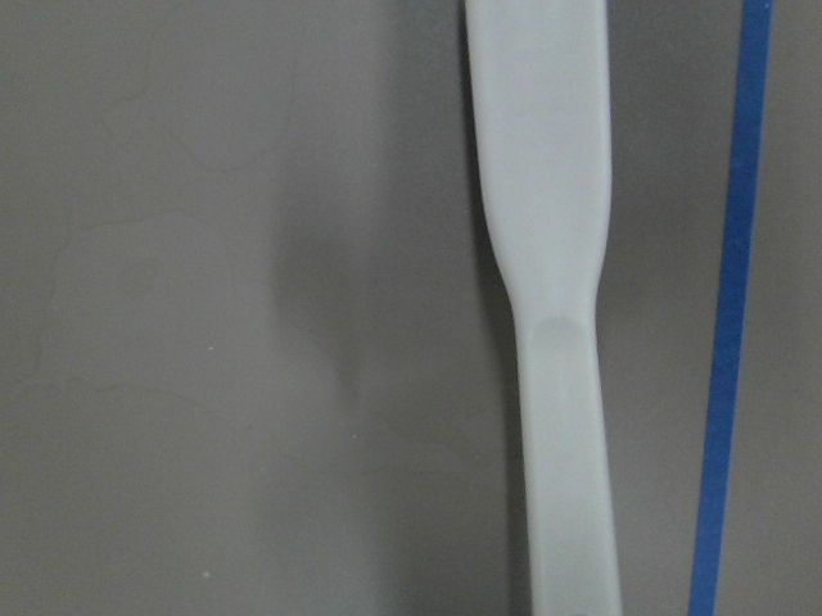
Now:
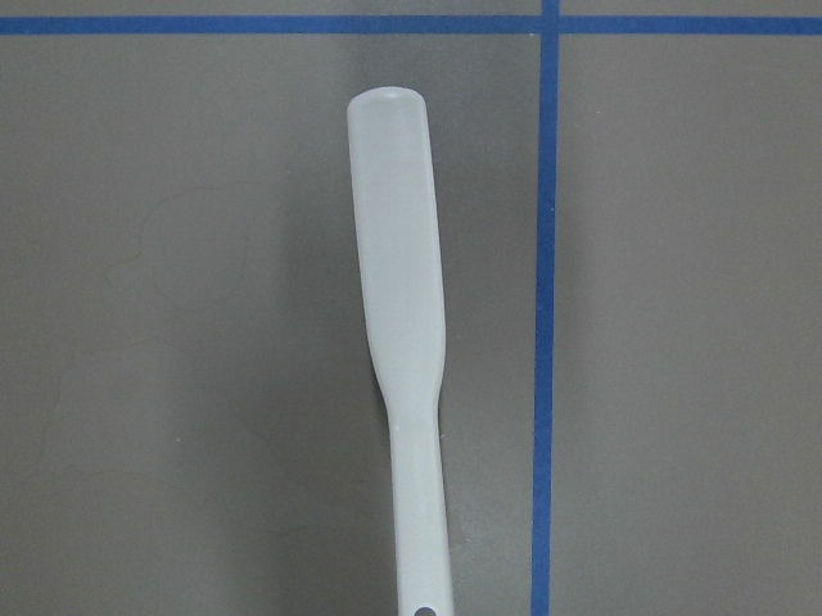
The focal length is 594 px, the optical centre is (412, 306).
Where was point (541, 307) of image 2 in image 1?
[738, 162]
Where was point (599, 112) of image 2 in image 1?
out of view
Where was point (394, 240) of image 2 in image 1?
[535, 28]
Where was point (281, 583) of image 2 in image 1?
[349, 538]
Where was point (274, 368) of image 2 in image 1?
[336, 253]
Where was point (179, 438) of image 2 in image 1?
[211, 346]
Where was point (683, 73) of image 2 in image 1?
out of view
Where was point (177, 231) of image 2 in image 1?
[197, 53]
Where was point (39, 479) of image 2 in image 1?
[37, 394]
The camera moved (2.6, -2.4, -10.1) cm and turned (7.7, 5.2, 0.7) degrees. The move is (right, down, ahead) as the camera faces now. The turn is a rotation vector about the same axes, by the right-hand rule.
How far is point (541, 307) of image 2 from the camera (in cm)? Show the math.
Match in image 1: (738, 162)
Lens distortion: small
With the camera's turn undone = (738, 162) rotated by (-7.7, -5.2, -0.7) degrees = (663, 245)
Disparity in x = 663 - 541 = 122 px
Pixels from centre = 663 - 412 = 251 px
Depth = (focal length * move right - pixels from centre * move ahead) / disparity = (594 * 2.6 - 251 * (-10.1)) / 122 = (1544.4 - (-2535.1)) / 122 = 4079.5 / 122 = 33.4 cm
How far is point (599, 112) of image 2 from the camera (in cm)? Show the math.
Match in image 1: out of view, so can't triangulate
Depth by eye: about 33.2 cm
